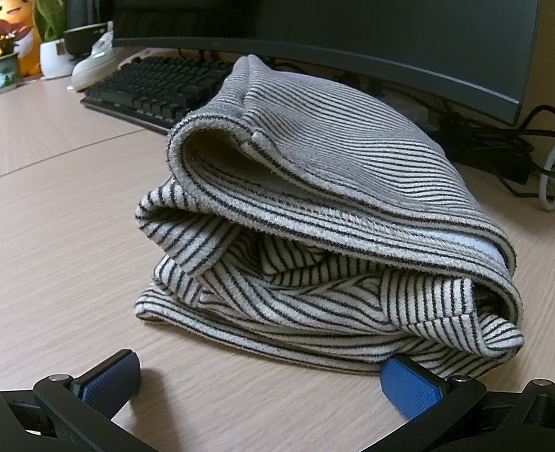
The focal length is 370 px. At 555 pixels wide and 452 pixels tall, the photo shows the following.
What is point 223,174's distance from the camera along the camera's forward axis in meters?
0.10

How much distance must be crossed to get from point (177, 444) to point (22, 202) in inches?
9.99

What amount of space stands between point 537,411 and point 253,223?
3.81 inches

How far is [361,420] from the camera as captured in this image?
0.412 ft

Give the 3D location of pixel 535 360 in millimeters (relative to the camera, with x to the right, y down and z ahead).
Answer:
(132, 63, 148)

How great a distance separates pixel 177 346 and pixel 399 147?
0.446 feet

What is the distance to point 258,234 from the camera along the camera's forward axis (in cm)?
14.0

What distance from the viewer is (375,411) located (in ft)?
0.42

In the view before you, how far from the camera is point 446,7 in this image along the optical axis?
0.647 feet

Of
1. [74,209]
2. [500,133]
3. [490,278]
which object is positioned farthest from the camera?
[500,133]

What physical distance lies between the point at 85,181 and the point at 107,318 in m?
0.17

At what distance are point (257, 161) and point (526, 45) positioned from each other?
18.6 centimetres

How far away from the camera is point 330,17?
27.3 centimetres

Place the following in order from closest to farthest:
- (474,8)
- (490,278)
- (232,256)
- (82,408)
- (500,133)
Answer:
(82,408)
(490,278)
(232,256)
(474,8)
(500,133)

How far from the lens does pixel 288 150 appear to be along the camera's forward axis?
121 millimetres

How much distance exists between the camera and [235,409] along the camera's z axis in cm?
12.9

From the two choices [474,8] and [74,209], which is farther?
[74,209]

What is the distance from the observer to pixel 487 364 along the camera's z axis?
4.72 inches

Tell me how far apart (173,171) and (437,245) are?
3.29 inches

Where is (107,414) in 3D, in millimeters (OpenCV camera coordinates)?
(-53, 57, 96)

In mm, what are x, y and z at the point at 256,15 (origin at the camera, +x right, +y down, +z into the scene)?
(-19, -213, 336)

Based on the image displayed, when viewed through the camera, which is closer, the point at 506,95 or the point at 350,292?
the point at 350,292

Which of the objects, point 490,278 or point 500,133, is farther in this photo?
point 500,133
